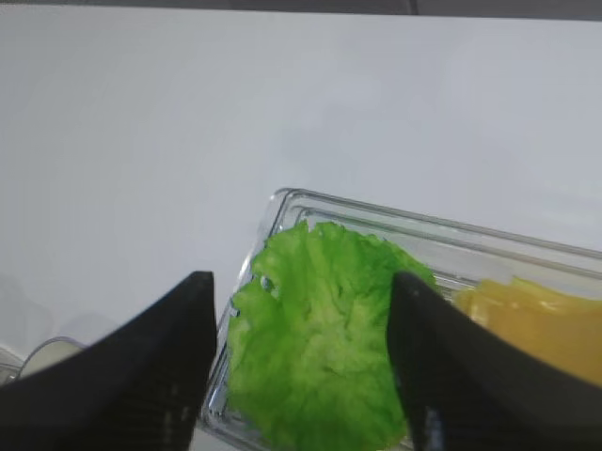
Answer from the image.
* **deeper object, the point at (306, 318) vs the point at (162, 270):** the point at (162, 270)
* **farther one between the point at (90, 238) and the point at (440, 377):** the point at (90, 238)
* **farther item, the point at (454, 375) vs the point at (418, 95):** the point at (418, 95)
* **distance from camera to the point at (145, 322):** 9 centimetres
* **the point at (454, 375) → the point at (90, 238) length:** 39 centimetres
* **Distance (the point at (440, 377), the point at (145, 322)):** 6 centimetres
